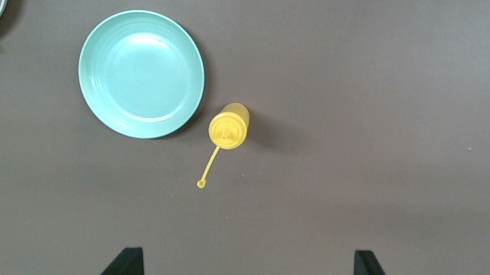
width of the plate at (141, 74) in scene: 20 centimetres
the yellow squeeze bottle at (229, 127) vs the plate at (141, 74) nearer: The yellow squeeze bottle
